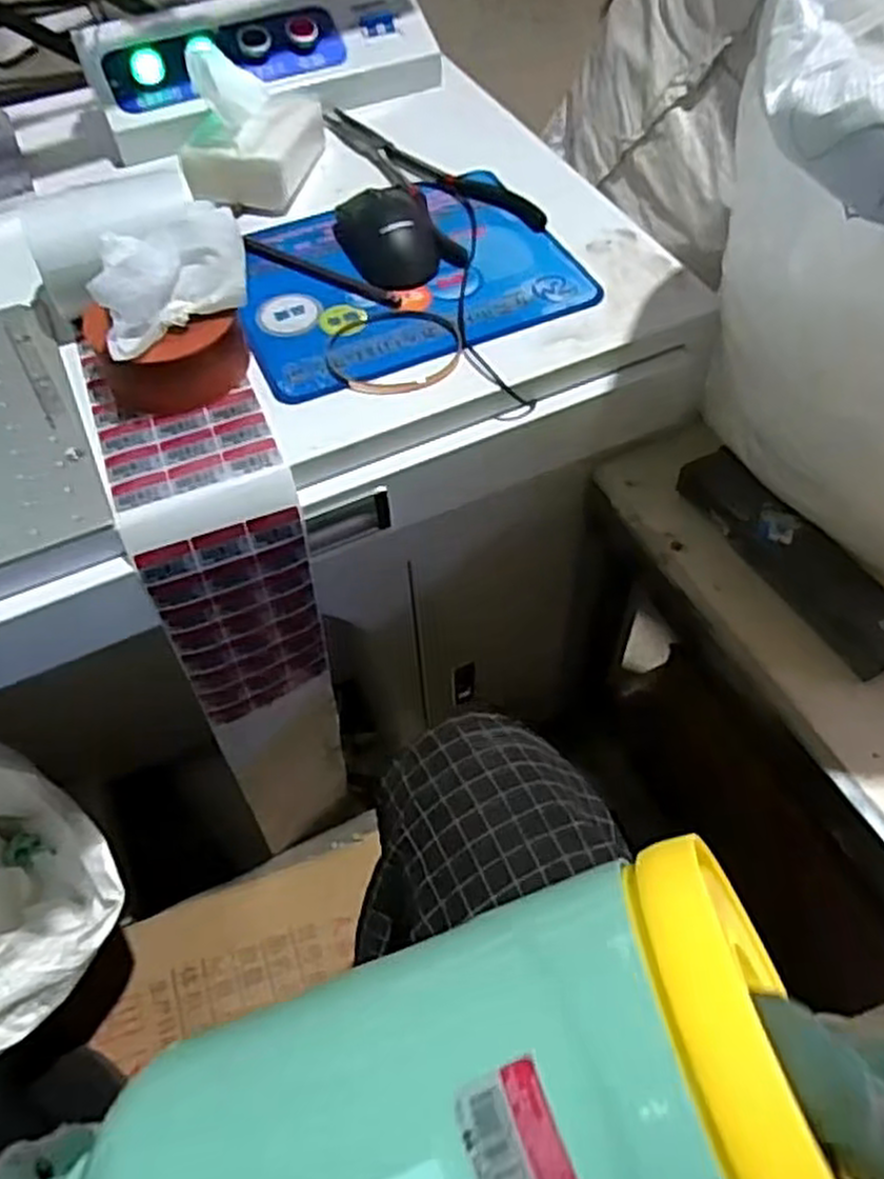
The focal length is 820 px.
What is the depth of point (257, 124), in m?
0.641
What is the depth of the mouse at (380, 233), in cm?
64.6
